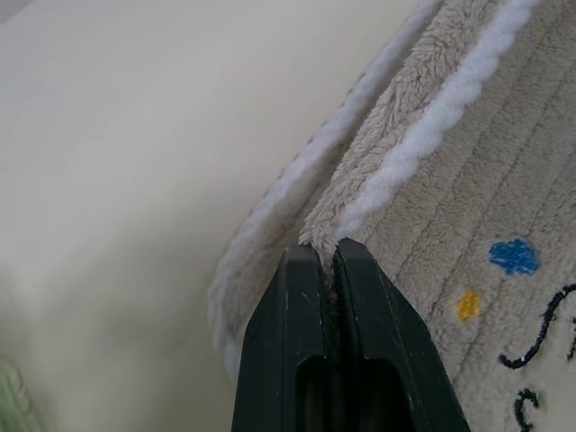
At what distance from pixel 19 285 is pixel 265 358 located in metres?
0.16

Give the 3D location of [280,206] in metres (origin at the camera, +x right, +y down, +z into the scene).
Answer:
(-0.003, -0.004, 0.119)

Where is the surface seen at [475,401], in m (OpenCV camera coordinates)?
(0.045, 0.044, 0.084)

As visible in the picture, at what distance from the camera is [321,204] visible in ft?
0.31

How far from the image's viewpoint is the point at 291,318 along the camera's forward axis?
6.4 cm

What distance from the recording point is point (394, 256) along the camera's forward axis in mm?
99

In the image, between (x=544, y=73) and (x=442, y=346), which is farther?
(x=544, y=73)

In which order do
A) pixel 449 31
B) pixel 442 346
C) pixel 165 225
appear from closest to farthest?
pixel 442 346 < pixel 449 31 < pixel 165 225

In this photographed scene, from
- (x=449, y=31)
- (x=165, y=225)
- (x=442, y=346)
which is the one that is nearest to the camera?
(x=442, y=346)

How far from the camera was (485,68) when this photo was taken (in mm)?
113

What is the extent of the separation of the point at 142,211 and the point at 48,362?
2.79 inches

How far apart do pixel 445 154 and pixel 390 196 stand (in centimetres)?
2.4

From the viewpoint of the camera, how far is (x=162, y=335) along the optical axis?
127 millimetres

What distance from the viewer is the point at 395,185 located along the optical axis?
10.3 cm

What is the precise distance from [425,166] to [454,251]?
0.088 ft

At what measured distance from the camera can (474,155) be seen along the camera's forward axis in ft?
0.36

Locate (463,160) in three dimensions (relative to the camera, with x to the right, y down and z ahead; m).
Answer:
(0.054, -0.018, 0.109)

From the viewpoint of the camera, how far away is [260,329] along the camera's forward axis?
0.210 feet

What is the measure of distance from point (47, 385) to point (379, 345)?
0.455 feet

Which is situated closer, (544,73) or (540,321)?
(540,321)

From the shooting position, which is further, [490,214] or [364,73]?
[364,73]

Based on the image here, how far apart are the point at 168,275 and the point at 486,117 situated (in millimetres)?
125

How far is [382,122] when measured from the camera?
0.10m
